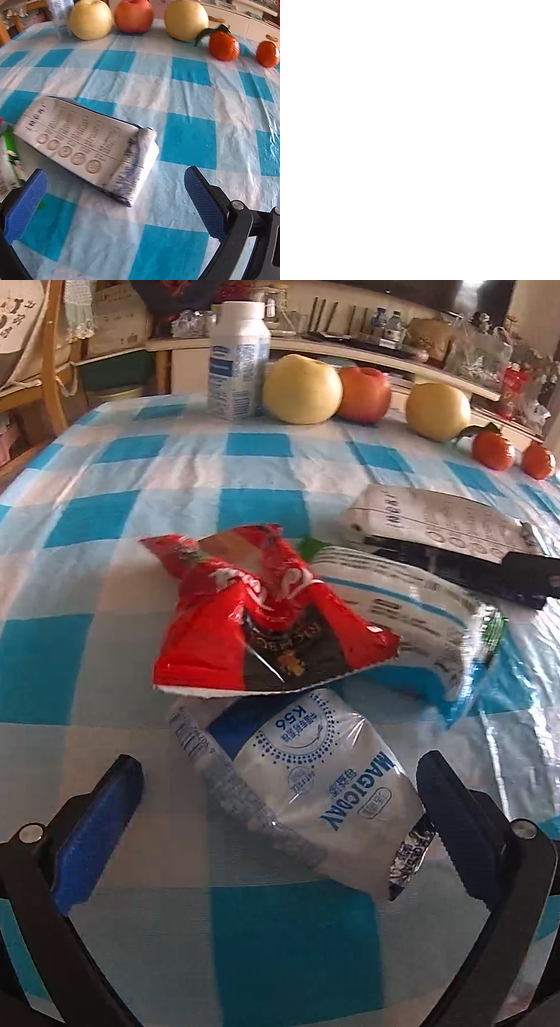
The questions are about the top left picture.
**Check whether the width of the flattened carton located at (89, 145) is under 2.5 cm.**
No.

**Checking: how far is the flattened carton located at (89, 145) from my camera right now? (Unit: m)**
0.134 m.

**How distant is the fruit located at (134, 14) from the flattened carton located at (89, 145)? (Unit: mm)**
247 mm.

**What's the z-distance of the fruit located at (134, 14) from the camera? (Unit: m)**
0.258 m.

